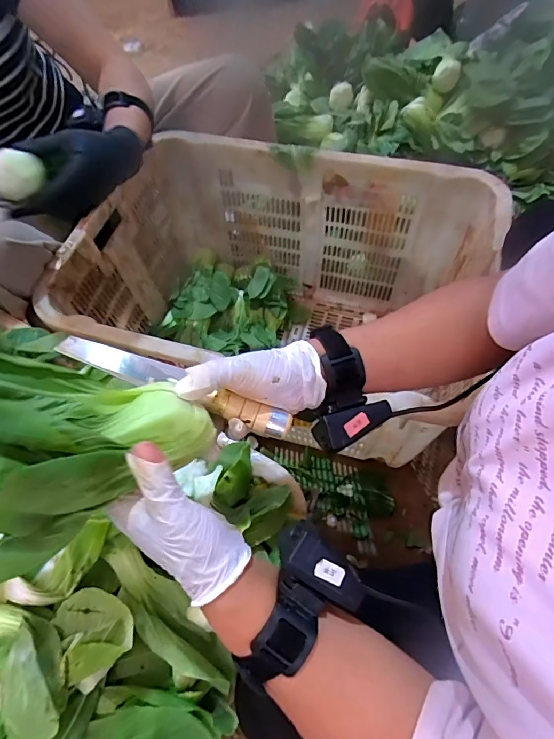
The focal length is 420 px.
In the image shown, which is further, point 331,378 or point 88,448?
point 331,378

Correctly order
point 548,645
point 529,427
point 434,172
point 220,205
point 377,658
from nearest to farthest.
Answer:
point 548,645 → point 529,427 → point 377,658 → point 434,172 → point 220,205

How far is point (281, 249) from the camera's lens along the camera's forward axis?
97.6 centimetres

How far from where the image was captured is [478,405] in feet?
1.060

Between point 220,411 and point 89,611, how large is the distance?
0.657 feet

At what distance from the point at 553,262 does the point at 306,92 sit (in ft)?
3.390

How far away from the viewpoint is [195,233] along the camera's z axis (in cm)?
98.3

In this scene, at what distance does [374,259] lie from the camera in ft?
3.020

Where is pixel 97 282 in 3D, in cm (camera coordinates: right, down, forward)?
(-32.0, -15.5, 74.1)

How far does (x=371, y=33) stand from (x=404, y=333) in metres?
1.113

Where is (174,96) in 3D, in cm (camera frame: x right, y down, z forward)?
(-19.0, -50.4, 76.7)

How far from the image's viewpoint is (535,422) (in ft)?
0.832

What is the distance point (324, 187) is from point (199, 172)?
25.8 cm

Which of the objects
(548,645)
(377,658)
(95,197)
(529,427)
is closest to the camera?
(548,645)

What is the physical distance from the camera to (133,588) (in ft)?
1.227

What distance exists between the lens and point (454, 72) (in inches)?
36.96

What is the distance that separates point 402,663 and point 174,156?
2.818 ft

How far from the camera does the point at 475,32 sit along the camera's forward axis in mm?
1470

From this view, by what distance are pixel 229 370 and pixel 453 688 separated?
10.95 inches

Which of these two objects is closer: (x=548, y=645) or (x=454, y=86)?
(x=548, y=645)

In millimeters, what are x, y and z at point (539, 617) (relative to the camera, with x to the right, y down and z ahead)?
(138, 130, 218)

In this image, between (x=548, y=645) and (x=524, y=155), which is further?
(x=524, y=155)

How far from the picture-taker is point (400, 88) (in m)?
0.940
